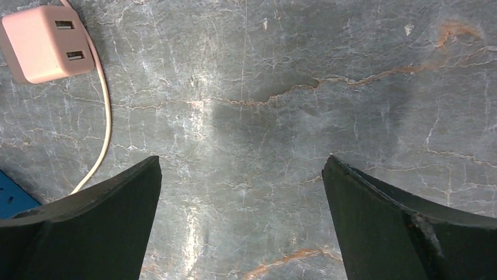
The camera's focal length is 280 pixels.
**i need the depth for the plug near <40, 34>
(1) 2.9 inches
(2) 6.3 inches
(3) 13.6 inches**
(2) 6.3 inches

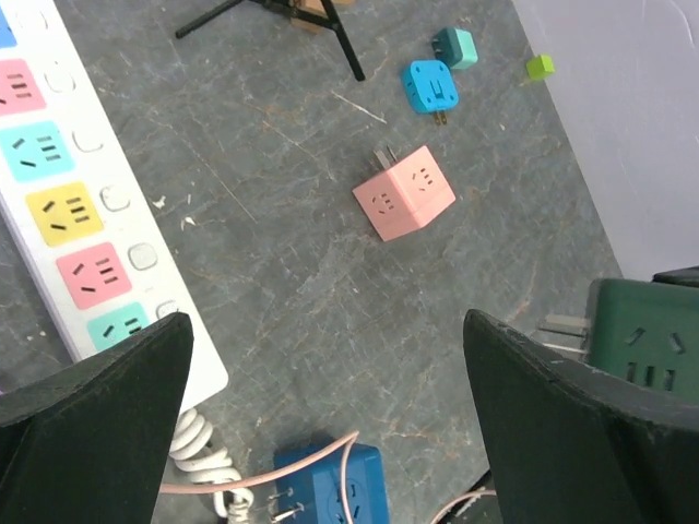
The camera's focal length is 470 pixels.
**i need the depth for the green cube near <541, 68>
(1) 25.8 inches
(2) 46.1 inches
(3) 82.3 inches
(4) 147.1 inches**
(1) 25.8 inches

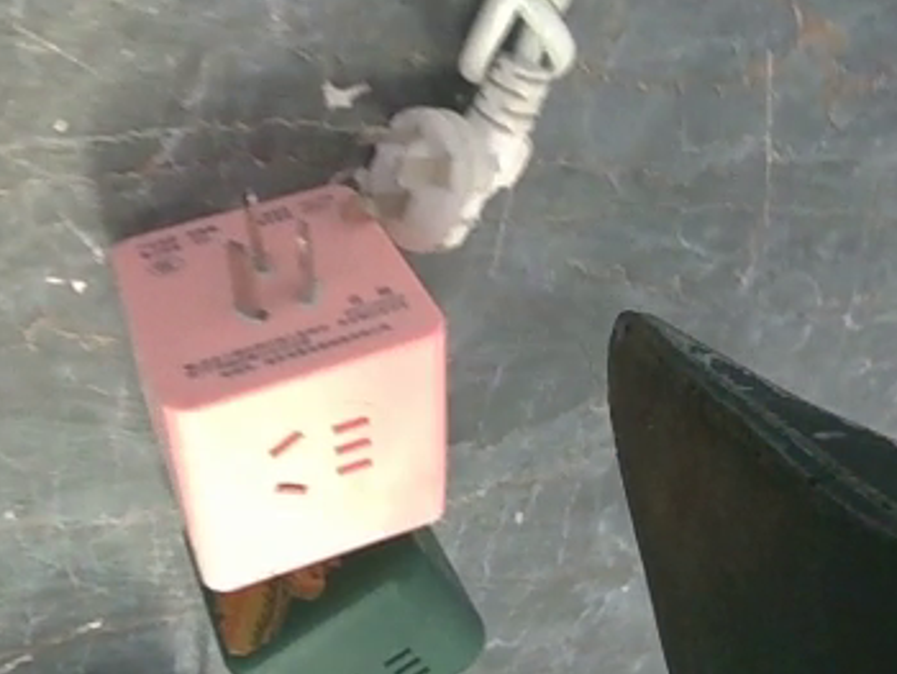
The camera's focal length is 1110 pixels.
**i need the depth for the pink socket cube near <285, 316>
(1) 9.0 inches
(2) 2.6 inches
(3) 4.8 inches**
(1) 9.0 inches

